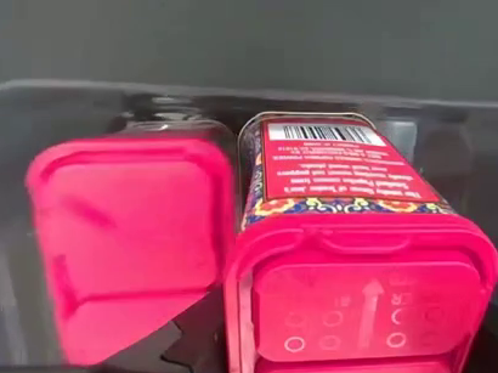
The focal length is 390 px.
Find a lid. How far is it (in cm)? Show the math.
Pixel: (131, 192)
Endpoints: (43, 259), (232, 221)
Size in pixels = √((232 − 43)² + (259 − 221)²) = 193 px
Actual size ≈ 5.1 cm
Depth = focal length × actual size ÷ size in pixels = 390 × 5.1 ÷ 193 = 10.3 cm
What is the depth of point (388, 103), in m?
0.176
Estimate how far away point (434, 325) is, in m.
0.073
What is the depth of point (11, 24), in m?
0.155
